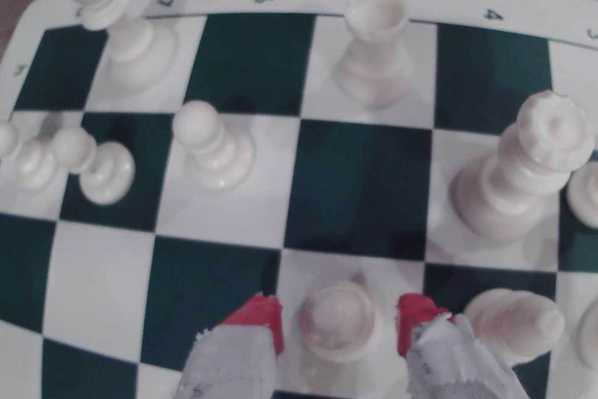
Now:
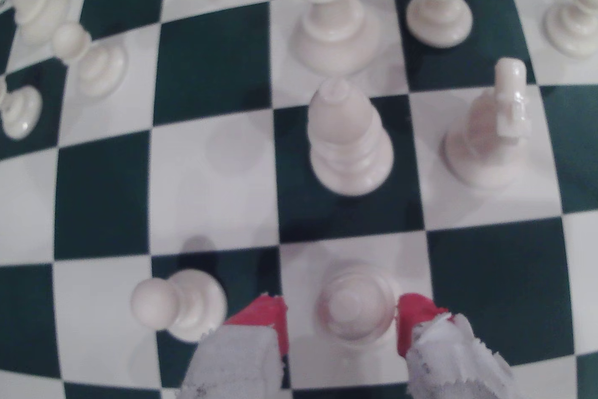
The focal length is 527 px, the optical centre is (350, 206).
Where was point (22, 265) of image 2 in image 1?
[95, 354]
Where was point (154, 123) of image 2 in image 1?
[286, 245]
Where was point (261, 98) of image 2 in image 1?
[413, 248]
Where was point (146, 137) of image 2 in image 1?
[275, 259]
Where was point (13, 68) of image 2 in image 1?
[95, 107]
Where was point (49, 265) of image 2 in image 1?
[133, 366]
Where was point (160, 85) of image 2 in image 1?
[296, 199]
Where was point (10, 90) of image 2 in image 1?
[89, 135]
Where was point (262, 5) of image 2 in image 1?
[424, 133]
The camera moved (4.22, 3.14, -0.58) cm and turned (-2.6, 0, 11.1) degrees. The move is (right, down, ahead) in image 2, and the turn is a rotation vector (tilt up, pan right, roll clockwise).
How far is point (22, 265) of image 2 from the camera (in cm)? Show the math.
Match in image 1: (95, 354)
Lens distortion: too large to triangulate
Depth by eye ≈ 13.7 cm
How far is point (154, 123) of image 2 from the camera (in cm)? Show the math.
Match in image 1: (286, 245)
Lens distortion: too large to triangulate
Depth by eye ≈ 14.2 cm
